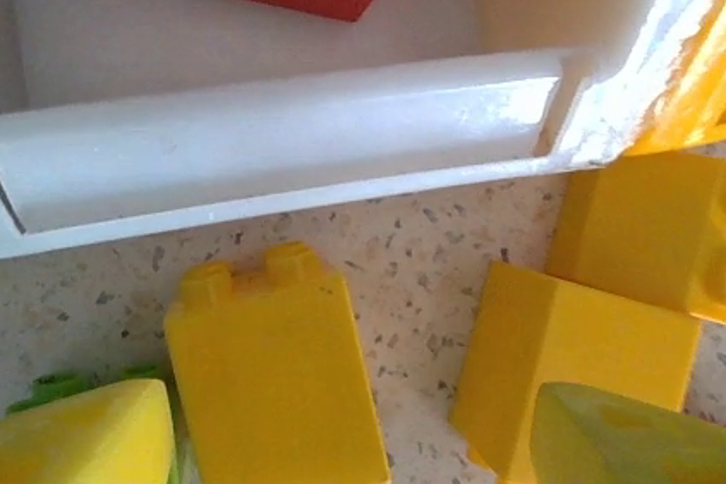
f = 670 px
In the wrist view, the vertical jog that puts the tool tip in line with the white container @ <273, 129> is 3.1 cm up.
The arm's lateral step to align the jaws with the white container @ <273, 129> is 1.2 cm to the left.
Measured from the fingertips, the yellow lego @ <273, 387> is 2.4 cm away.
